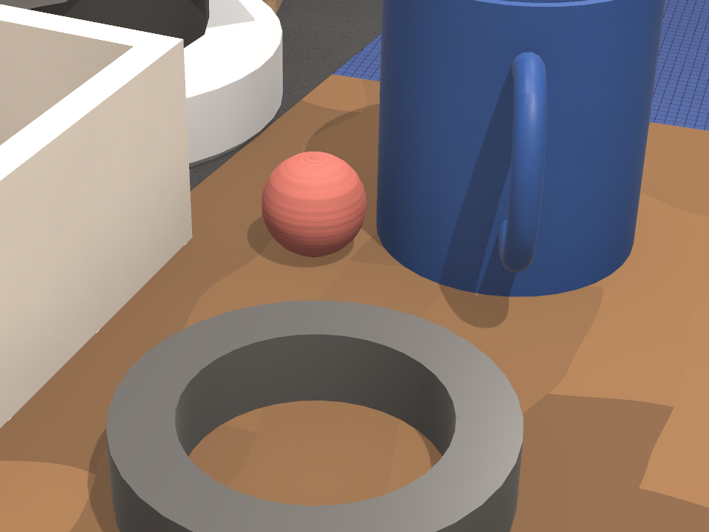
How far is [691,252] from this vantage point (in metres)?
0.540

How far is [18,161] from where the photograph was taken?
1.411ft

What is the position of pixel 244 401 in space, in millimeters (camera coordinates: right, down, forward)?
(-32, 40, 455)

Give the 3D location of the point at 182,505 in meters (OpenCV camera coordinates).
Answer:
(-0.043, 0.060, 0.386)

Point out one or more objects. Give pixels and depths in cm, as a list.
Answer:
- ball (314,204): 51.0 cm

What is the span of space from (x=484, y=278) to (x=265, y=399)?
94 millimetres

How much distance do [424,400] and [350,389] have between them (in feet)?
0.087

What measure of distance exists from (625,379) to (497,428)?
0.251ft

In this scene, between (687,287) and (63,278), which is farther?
(687,287)

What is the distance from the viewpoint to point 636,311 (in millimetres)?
508

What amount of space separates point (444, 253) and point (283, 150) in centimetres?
11.2

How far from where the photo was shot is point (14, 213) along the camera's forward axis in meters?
0.431

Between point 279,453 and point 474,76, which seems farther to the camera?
point 474,76

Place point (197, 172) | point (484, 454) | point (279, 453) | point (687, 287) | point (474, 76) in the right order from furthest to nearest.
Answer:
point (197, 172) > point (687, 287) > point (474, 76) > point (279, 453) > point (484, 454)

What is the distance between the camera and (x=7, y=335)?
442 millimetres

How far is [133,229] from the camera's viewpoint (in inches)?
19.68

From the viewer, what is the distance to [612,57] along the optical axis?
0.476 metres

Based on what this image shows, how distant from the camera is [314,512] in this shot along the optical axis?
384 mm
